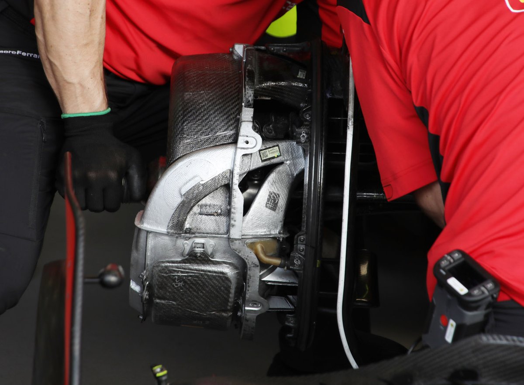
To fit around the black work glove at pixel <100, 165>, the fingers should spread 0.4 ft.
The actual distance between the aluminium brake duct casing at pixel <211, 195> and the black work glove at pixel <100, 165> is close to 0.6 ft.
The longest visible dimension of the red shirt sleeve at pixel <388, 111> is 0.9 ft.
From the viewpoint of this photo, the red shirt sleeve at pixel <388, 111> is 3.7 ft away.
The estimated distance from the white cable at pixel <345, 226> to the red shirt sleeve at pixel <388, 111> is 0.6 ft.
